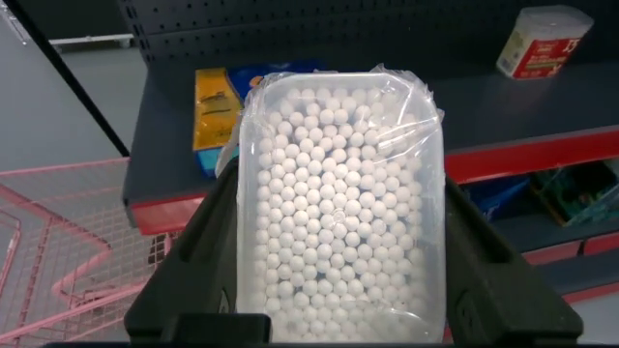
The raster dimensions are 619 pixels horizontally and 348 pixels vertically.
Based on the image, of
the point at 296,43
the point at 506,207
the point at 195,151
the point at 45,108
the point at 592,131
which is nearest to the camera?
the point at 195,151

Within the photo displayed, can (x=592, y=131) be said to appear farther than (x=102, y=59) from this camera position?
No

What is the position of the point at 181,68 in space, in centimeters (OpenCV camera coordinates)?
(-20.7, -18.2, 52.1)

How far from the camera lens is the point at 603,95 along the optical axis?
464 mm

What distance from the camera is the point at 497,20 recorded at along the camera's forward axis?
1.965 ft

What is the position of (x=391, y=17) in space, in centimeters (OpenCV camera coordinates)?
(14.4, -28.3, 55.7)

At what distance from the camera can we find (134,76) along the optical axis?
7.051 ft

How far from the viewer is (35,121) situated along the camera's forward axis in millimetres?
1932

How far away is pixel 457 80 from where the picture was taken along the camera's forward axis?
484mm

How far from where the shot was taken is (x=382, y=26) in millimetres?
565

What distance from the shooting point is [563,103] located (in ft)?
1.47

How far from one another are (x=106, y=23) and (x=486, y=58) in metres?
2.45

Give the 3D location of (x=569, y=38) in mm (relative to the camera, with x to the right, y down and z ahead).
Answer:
(362, -197, 444)

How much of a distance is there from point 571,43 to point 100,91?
2.39 meters

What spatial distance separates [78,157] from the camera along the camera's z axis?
1.74 metres

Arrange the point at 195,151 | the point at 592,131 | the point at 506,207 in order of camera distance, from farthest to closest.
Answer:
the point at 506,207 → the point at 592,131 → the point at 195,151

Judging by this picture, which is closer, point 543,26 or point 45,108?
point 543,26

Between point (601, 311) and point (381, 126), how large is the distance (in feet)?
5.19

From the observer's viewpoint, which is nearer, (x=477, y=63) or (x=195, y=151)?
(x=195, y=151)

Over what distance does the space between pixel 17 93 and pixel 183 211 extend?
8.340ft

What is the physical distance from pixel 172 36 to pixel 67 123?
6.132 ft

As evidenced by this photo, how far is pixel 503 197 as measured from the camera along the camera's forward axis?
707 mm

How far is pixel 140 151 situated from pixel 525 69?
0.55 meters
